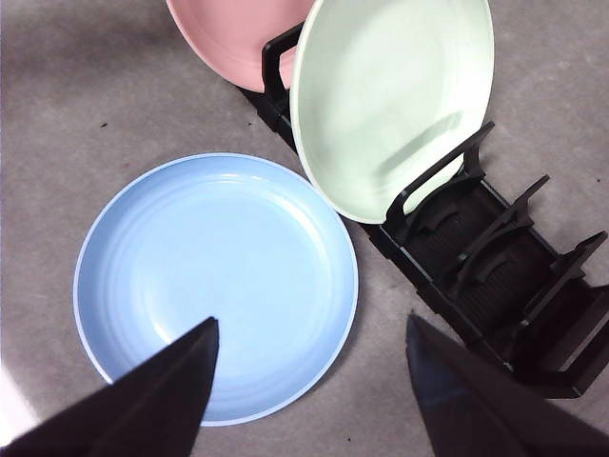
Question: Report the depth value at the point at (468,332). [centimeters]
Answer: approx. 33.2 cm

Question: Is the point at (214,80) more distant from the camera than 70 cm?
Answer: no

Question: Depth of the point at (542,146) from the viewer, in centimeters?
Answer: approx. 42.5 cm

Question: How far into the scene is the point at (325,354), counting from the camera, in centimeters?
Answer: approx. 30.5 cm

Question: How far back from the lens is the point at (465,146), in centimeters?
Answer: approx. 32.4 cm

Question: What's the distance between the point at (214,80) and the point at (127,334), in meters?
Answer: approx. 0.235 m

